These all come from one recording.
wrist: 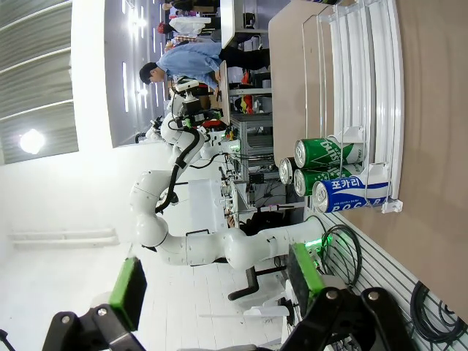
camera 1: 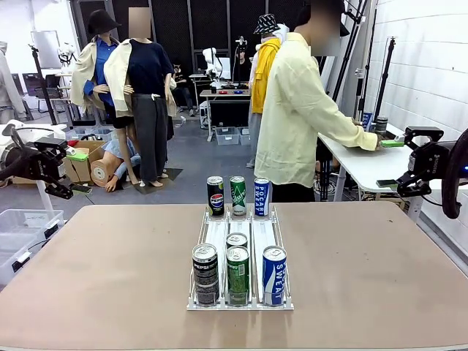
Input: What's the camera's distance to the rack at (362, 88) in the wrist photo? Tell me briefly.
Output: It's about 17.6 in away.
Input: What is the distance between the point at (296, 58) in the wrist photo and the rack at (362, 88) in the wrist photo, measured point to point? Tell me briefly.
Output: About 14.0 in.
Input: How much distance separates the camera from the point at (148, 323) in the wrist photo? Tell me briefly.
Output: About 100.3 in from the camera.
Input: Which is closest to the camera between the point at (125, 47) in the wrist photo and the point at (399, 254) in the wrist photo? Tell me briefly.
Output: It's the point at (399, 254) in the wrist photo.
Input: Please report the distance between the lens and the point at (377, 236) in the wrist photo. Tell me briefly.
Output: The point at (377, 236) in the wrist photo sits about 18.4 in away.
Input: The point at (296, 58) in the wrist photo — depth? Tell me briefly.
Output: Somewhere near 29.0 in.
